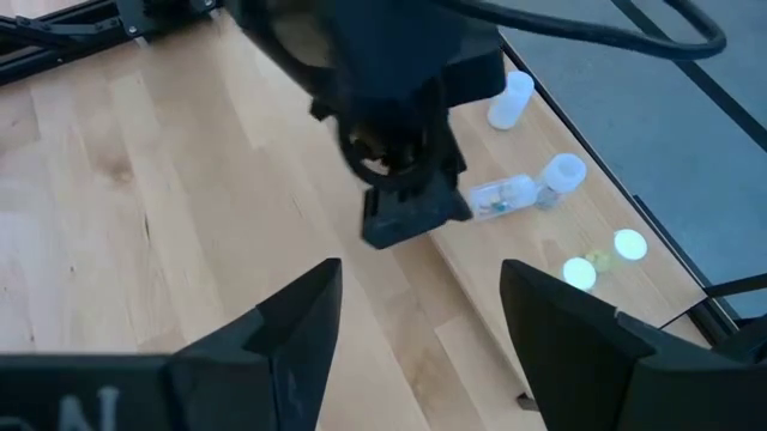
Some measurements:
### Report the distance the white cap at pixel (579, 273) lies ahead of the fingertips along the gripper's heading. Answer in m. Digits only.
0.177

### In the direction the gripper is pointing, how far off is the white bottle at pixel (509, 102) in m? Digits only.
0.310

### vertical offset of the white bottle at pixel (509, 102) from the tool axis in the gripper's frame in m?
0.023 up

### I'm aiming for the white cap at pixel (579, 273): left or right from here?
right

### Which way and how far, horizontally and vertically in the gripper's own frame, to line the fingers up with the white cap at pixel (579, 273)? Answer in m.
0.150 right, 0.098 down

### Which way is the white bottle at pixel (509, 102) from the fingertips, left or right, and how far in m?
0.121 right

